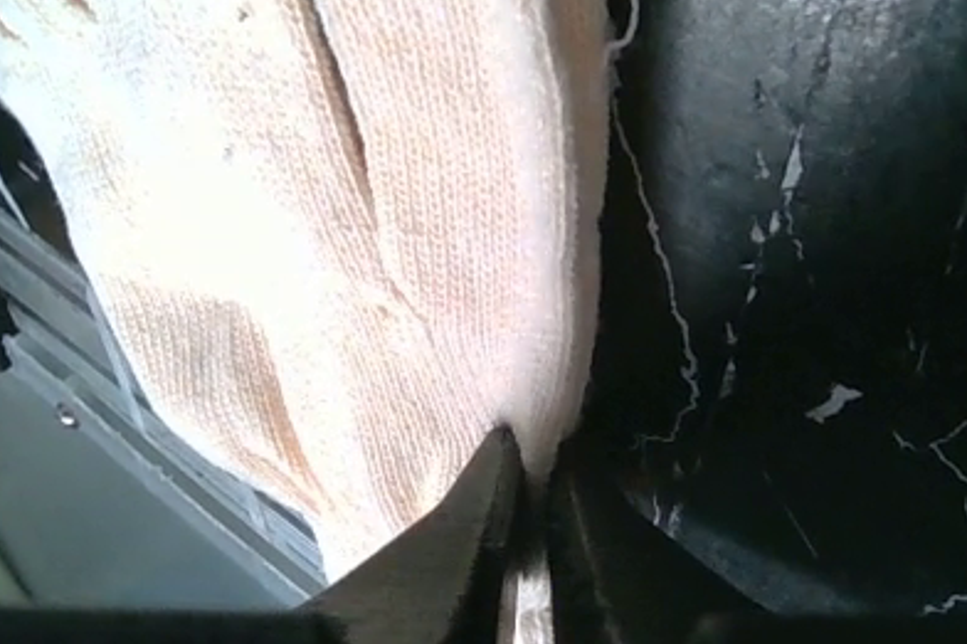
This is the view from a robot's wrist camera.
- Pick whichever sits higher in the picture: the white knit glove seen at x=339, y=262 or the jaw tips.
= the white knit glove seen at x=339, y=262
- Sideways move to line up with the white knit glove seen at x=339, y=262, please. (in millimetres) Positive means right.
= -27
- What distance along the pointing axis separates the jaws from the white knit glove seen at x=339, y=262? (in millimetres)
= 10
